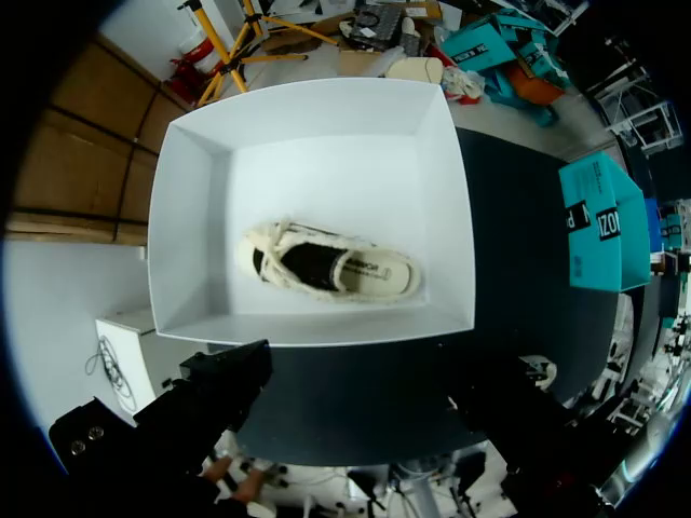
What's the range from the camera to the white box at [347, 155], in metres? ~0.339 metres
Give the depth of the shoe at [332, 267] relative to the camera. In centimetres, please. ~26.7 centimetres
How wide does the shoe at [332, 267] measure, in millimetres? ~81 millimetres
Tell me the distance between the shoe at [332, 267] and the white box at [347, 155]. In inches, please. ~7.7 inches
